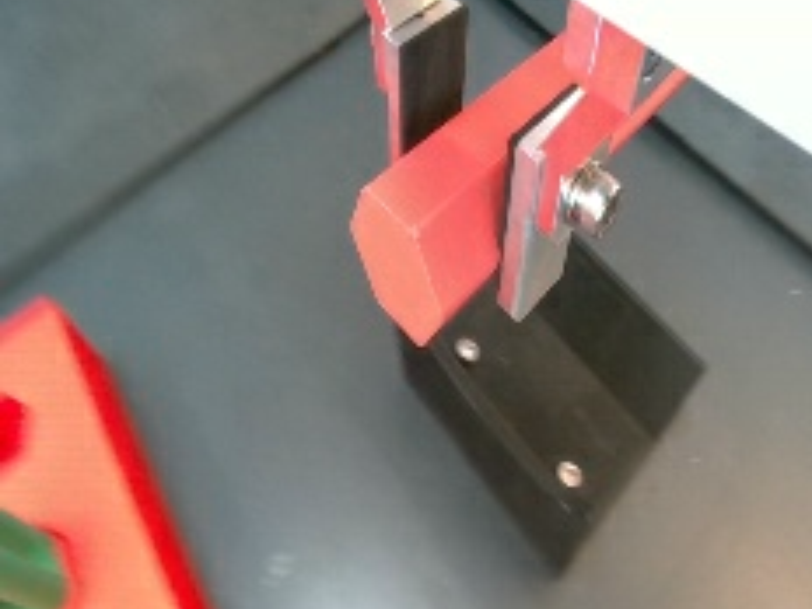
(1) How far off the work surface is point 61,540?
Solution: Its height is 0.050 m.
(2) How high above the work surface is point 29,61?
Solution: It's 0.064 m up.
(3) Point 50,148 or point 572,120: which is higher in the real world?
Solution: Point 572,120 is higher.
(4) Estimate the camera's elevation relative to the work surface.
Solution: The camera is at 0.281 m.
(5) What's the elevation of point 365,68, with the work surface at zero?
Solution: It's 0.000 m up.
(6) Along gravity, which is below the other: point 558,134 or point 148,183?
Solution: It's point 148,183.
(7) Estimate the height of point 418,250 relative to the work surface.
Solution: It's 0.184 m up.
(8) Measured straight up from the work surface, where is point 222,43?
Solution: Its height is 0.032 m.
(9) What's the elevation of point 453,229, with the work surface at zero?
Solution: It's 0.181 m up.
